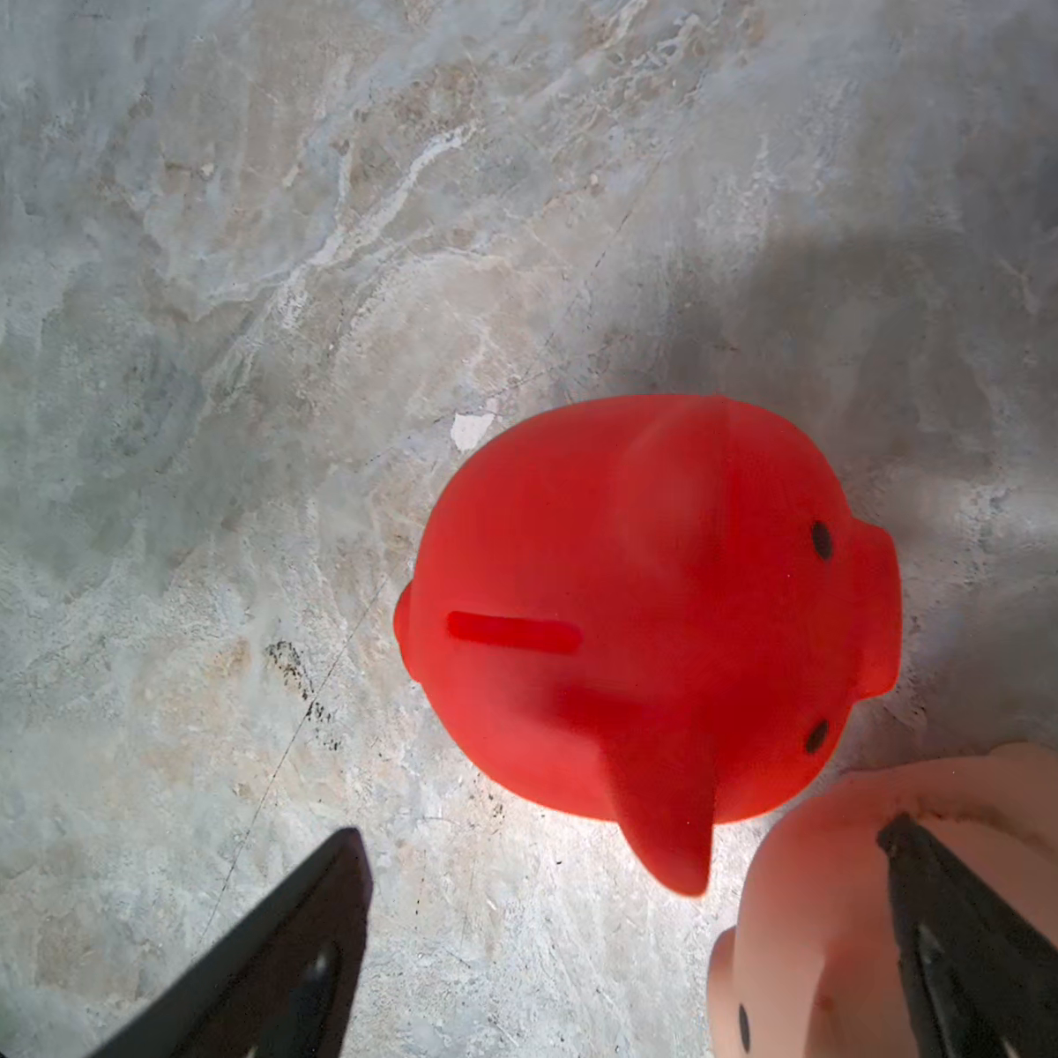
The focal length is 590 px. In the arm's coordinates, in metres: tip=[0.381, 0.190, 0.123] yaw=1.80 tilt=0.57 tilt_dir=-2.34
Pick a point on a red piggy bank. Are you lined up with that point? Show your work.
Red piggy bank: at (649, 607)
Where the gripper would land: (638, 830)
Error right in the image ≈ 0.000 m
Error up in the image ≈ 0.037 m
Image right, in the arm's axes = (cos(yaw), sin(yaw)) = (cos(1.80), sin(1.80)) = (-0.227, 0.974)
Image up, in the arm's axes = (-sin(yaw), cos(yaw)) = (-0.974, -0.227)
Move = error right × image right + error up × image up = 0.000 × (-0.227, 0.974) + 0.037 × (-0.974, -0.227) = (-0.036, -0.008) m
Goal = tip + move = (0.381, 0.190) + (-0.036, -0.008) = (0.345, 0.182) m
Length of the move = √((-0.036)² + (-0.008)²) = 0.037 m
Lined up (within 0.02 m)? 0.037 ≥ 0.02, so no
